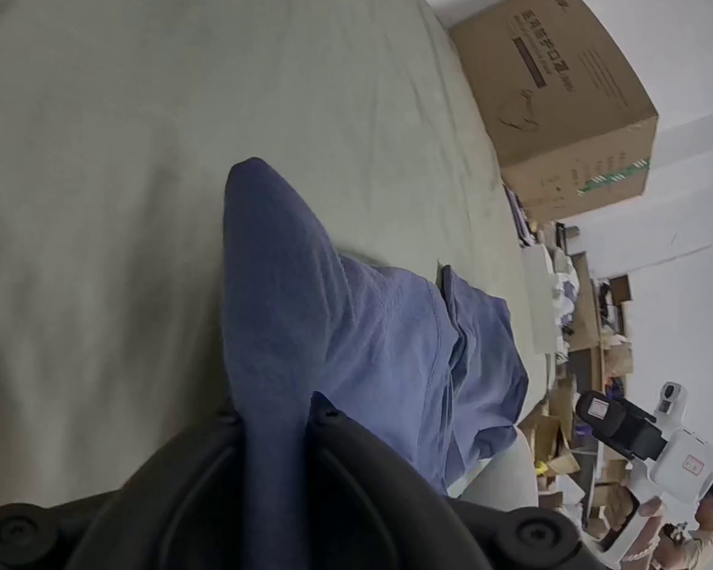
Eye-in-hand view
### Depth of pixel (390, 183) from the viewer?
Pixel (390, 183) sits about 287 millimeters away.

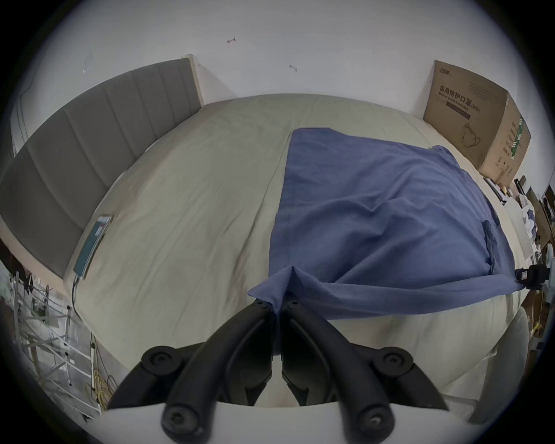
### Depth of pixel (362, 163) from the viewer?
Pixel (362, 163) sits about 282 millimeters away.

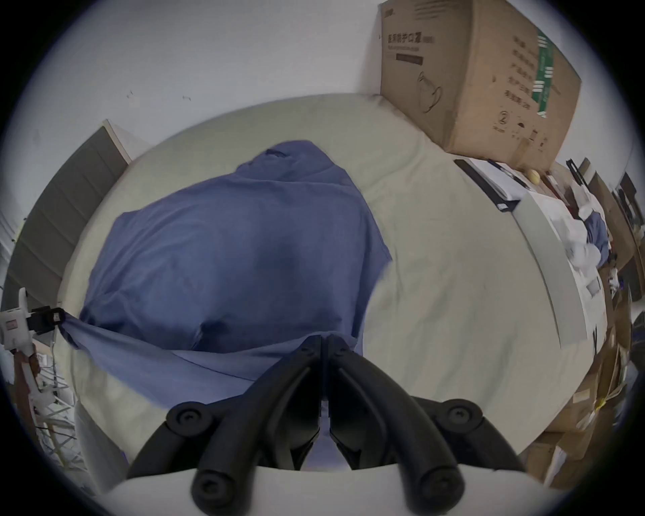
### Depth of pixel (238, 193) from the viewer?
Pixel (238, 193) sits about 295 millimeters away.

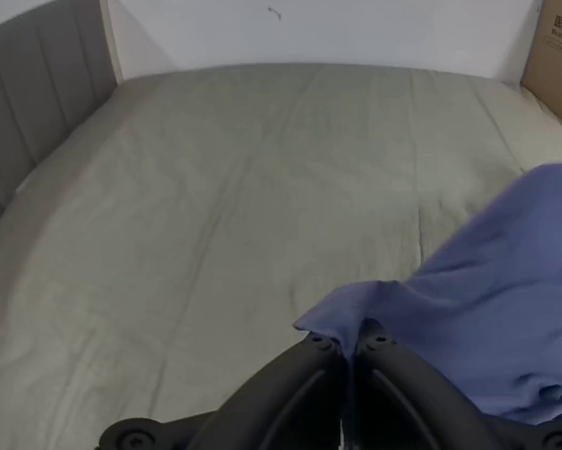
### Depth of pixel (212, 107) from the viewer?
Pixel (212, 107) sits about 673 millimeters away.

